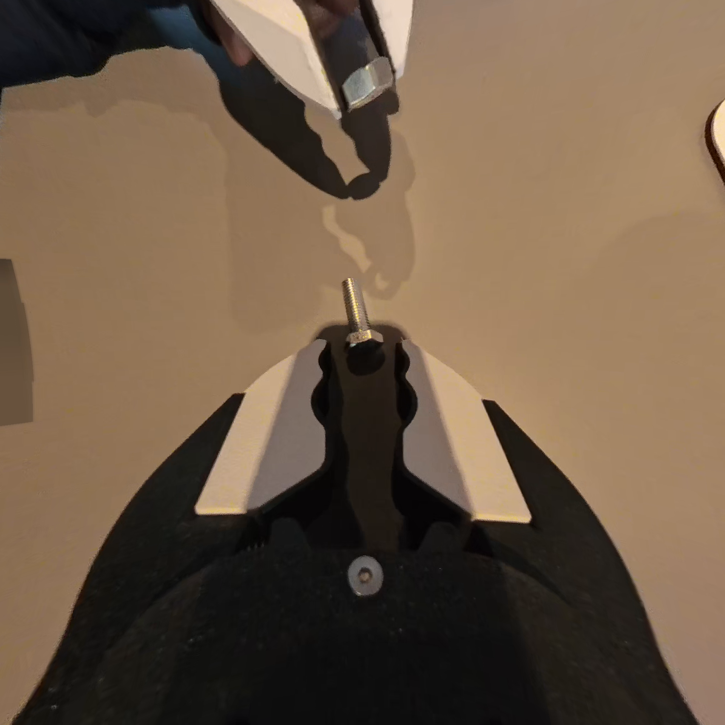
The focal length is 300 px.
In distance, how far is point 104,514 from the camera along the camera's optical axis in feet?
0.48

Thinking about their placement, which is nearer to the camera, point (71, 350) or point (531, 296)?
point (531, 296)

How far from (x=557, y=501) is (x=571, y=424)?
8.3cm

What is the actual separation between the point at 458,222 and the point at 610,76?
11.8 cm

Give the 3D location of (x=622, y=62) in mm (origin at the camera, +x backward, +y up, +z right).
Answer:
(-166, 164, 142)

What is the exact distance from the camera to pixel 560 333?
14.2 centimetres

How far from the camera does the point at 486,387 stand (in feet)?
0.46

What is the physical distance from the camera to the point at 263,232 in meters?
0.17

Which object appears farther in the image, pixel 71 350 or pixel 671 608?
pixel 71 350

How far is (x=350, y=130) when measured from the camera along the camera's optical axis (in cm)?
17.6

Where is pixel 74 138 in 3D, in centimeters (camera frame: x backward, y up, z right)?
(-19.7, 14.5, -18.7)

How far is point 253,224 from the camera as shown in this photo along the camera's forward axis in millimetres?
171

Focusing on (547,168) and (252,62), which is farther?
(252,62)

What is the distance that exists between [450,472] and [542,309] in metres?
0.11

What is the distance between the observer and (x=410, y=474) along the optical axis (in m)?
0.07

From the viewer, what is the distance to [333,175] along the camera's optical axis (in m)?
0.17

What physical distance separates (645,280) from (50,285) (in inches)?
12.46

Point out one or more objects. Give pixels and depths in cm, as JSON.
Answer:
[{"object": "bolt", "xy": [355, 310], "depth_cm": 14.4}, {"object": "nut", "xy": [366, 88], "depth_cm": 9.9}]
